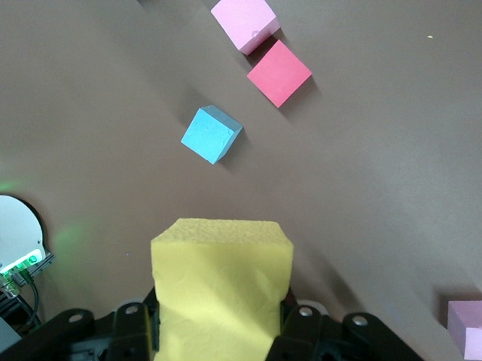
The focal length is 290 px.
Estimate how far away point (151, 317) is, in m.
0.122
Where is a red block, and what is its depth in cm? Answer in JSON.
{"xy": [279, 73], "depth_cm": 37.4}
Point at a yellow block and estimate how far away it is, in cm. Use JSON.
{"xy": [221, 289], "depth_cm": 12.4}
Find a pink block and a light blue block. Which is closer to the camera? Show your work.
Pink block: pixel (244, 23), depth ≈ 36.1 cm
Light blue block: pixel (212, 134), depth ≈ 41.5 cm
Depths: 36.1 < 41.5
Closer to the camera: pink block
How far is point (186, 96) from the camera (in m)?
0.468
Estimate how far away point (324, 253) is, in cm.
50.5
